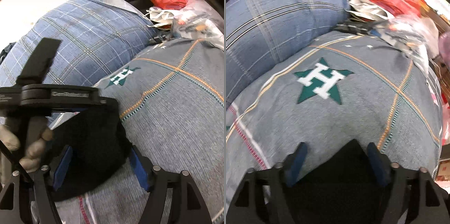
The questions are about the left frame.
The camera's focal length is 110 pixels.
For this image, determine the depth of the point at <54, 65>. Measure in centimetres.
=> 33.2 centimetres
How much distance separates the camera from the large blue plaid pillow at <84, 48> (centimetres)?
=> 33.4 centimetres
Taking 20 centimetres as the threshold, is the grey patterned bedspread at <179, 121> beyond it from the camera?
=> no
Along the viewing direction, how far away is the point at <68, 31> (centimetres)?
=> 30.2 centimetres
